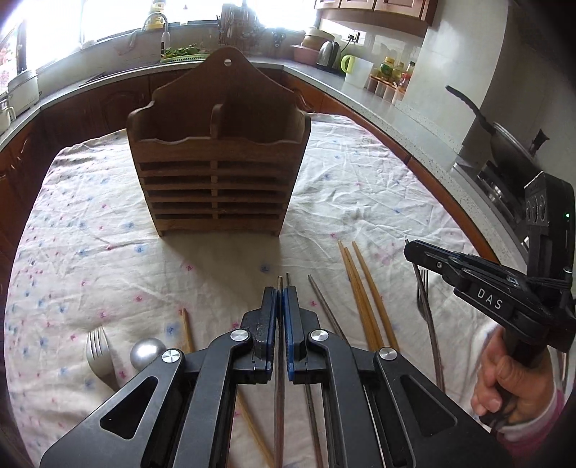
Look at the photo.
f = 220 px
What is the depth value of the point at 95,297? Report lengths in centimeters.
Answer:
16.3
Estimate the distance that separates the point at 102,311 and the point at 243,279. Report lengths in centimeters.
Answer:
15.1
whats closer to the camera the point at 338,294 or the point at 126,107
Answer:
point at 338,294
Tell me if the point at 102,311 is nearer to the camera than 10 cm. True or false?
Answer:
false
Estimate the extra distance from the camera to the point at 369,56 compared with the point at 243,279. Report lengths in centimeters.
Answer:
76.6
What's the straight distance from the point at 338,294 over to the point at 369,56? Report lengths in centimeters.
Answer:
152.4
